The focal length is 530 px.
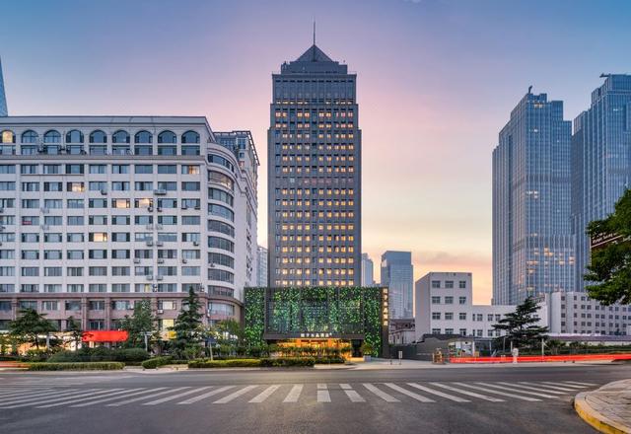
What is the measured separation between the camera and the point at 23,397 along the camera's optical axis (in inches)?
928

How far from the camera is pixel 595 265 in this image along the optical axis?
19359 millimetres

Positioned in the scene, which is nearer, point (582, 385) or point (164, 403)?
point (164, 403)

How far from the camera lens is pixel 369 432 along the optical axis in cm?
1252

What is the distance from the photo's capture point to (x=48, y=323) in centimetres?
6594

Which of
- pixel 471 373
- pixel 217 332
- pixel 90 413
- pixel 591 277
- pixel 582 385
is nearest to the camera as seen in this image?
pixel 90 413

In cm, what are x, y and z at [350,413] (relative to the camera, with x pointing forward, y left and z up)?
(1562, -104, -585)

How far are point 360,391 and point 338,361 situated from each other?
3381 cm

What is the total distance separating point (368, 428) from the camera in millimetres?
13055

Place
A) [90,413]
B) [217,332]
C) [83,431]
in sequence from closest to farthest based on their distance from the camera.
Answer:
[83,431], [90,413], [217,332]

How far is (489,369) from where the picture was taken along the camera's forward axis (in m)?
42.0

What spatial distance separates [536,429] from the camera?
12.8 m

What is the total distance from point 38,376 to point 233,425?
3556cm

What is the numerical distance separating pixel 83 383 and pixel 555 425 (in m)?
28.5

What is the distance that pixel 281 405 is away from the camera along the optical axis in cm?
1762

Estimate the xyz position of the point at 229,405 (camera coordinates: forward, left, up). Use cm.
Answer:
(1802, 296, -647)

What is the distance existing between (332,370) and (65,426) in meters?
33.8

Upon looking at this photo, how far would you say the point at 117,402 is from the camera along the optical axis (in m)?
19.9

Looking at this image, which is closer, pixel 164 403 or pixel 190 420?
pixel 190 420

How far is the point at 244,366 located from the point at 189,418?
3508 centimetres

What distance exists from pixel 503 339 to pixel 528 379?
53.6 m

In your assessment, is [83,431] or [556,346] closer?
[83,431]

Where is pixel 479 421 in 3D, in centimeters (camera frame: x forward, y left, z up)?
(1400, -437, -545)
